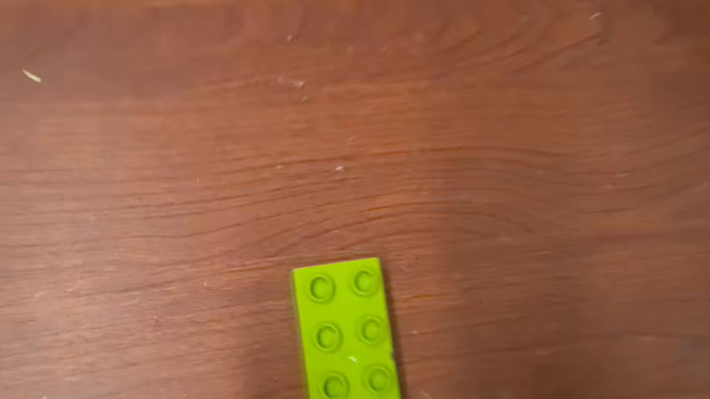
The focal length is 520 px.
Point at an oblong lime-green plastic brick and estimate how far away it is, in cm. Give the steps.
Position in the image: (350, 360)
Endpoints: (304, 367), (393, 354)
Apparent size = sqrt((393 - 304)**2 + (367 - 354)**2) = 90 px
Physical size ~ 3.4 cm
Distance = focal length * physical size / apparent size = 520 * 3.4 / 90 = 19.6 cm
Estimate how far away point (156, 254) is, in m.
0.198
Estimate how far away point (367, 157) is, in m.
0.211
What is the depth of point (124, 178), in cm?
20.1
